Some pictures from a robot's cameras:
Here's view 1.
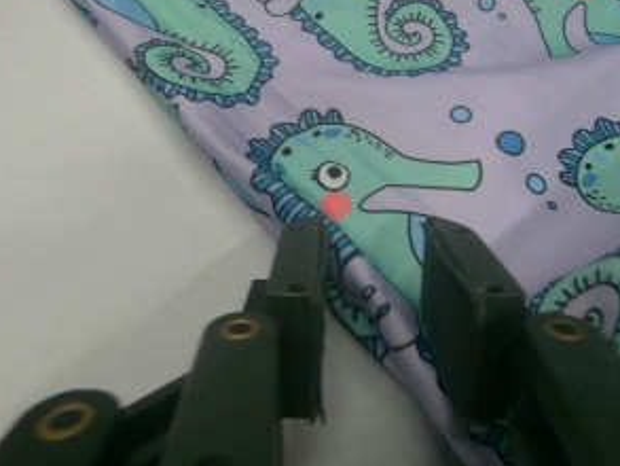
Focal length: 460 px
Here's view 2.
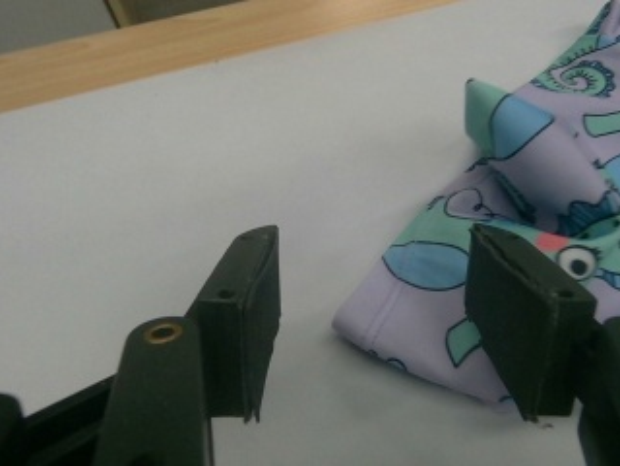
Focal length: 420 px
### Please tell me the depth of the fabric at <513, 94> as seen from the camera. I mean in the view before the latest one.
0.131 m

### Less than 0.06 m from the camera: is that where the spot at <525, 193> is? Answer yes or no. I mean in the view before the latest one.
no

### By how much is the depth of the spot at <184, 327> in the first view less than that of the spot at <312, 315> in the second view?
0.031 m

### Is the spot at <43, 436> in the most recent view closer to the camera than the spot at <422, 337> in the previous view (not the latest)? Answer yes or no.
yes

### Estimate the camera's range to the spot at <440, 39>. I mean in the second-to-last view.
0.149 m

